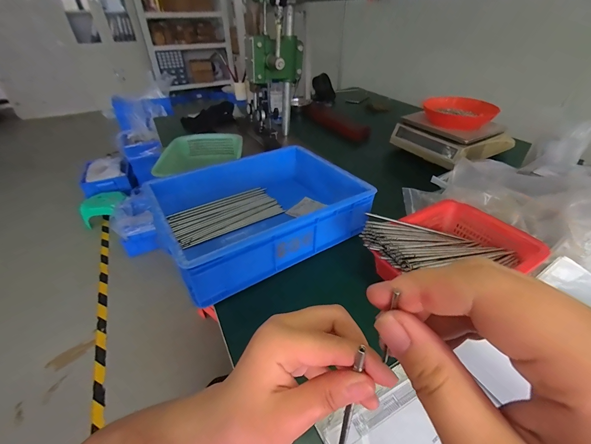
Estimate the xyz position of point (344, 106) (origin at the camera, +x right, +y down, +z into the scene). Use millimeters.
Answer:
(257, -606, 1412)

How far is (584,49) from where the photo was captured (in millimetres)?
1088

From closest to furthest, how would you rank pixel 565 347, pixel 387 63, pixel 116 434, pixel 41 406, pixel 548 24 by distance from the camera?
pixel 565 347 < pixel 116 434 < pixel 41 406 < pixel 548 24 < pixel 387 63

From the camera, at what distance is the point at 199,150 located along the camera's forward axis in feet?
2.818

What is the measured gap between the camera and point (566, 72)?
3.805 ft

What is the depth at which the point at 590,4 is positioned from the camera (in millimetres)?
1022

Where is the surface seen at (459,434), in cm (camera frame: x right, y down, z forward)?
(5.0, 6.5, 8.2)

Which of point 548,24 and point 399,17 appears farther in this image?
point 399,17

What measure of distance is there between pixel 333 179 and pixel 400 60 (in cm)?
117.9

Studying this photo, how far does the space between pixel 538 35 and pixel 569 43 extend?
0.390ft

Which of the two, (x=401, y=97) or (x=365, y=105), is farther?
(x=401, y=97)

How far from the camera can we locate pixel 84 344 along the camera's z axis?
3.471ft

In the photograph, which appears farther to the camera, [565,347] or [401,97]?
[401,97]

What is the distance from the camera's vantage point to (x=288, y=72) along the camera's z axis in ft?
2.982

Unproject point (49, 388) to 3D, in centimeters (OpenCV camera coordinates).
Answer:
(-84.0, 57.0, 92.0)

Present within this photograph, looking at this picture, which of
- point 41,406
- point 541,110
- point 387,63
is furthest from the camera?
point 387,63

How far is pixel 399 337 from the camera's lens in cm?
10.3

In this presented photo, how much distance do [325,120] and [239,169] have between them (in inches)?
35.56

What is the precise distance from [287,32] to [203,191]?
582 millimetres

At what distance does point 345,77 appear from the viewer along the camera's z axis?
1.674 m

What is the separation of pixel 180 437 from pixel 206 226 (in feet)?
1.523

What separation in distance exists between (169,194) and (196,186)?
2.44 inches

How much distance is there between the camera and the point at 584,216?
436 mm
